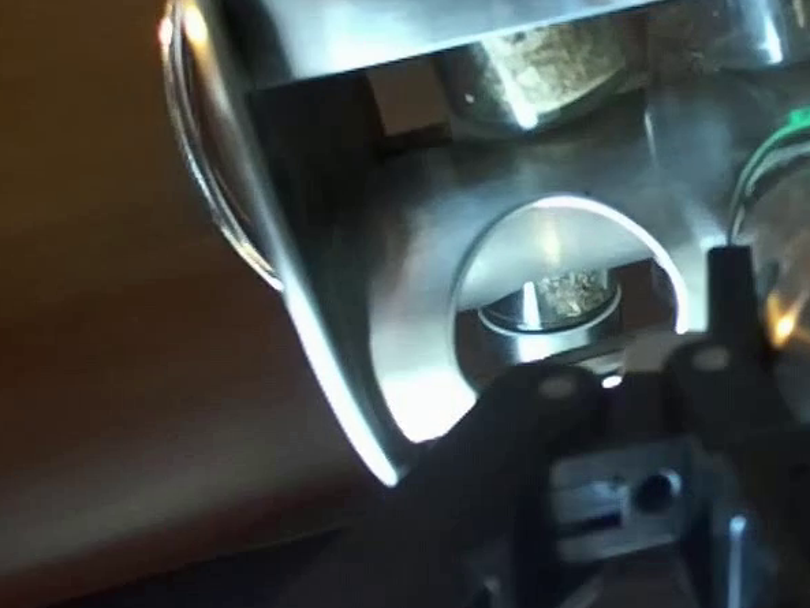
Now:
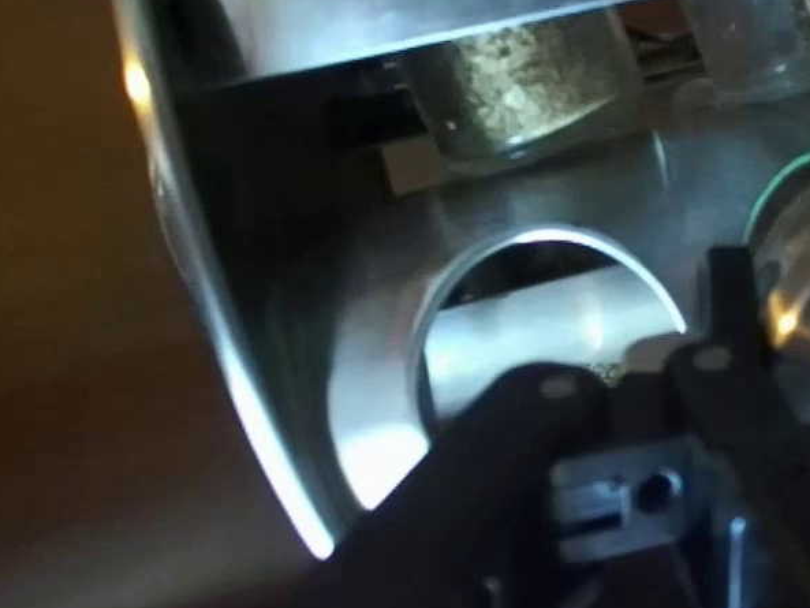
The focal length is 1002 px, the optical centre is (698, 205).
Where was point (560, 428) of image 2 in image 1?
on the gripper
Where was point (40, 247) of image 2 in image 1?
[53, 184]
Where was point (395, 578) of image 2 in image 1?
on the gripper
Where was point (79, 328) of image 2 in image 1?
[93, 260]
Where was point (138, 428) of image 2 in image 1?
[152, 354]
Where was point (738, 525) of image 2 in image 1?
on the gripper
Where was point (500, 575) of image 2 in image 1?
on the gripper
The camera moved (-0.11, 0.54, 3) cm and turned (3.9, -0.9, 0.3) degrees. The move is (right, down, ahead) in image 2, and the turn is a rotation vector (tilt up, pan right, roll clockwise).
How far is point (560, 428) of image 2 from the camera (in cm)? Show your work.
In image 1: it moves with the camera, so can't triangulate
Depth ≈ 11.1 cm
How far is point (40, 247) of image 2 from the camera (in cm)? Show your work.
In image 1: (53, 184)
Lens distortion: small
Without the rotation = (53, 184) rotated by (-3.9, 0.9, -0.3) degrees = (74, 255)
Parallax in x = 74 - 40 = 34 px
Pixels from centre = 74 - 698 = -624 px
Depth = (focal length · move right - pixels from centre · move ahead) / parallax = (1002 · (-0.11) - (-624) · 3) / 34 = (-110.22 - (-1872)) / 34 = 1761.78 / 34 = 51.8 cm
